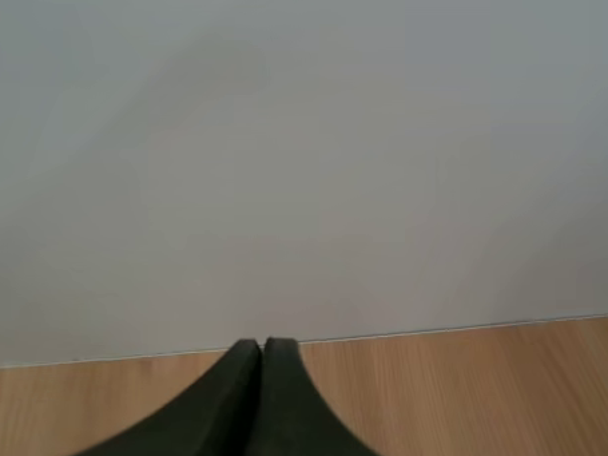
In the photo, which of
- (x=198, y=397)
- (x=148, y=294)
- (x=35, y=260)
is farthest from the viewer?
(x=148, y=294)

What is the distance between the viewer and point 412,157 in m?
0.34

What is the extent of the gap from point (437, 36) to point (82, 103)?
0.20m

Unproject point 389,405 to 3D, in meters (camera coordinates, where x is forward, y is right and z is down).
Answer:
(0.463, 0.077, 0.159)

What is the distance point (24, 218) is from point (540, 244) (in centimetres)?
39.2

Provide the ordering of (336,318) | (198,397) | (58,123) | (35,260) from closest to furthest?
(198,397)
(58,123)
(35,260)
(336,318)

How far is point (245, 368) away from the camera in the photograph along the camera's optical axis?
0.10 m

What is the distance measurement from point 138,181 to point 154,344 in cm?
20.2

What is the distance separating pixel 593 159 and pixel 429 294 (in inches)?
6.94

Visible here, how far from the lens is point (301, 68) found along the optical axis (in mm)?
292

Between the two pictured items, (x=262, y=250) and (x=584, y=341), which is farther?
(x=584, y=341)

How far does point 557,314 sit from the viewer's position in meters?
0.50

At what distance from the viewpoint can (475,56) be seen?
0.961ft

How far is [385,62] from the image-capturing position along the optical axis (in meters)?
0.29

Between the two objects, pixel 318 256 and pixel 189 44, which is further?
pixel 318 256

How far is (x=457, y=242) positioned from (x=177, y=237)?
218 millimetres

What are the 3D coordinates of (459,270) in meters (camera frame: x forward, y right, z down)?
(0.439, 0.133, 0.037)

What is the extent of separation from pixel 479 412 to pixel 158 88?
373 millimetres

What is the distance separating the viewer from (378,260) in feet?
1.38

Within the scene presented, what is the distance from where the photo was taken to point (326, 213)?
37.7 centimetres

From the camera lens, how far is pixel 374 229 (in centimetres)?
39.3

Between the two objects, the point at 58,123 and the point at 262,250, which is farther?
the point at 262,250

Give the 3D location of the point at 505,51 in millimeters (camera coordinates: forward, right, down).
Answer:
(292, 117, -102)
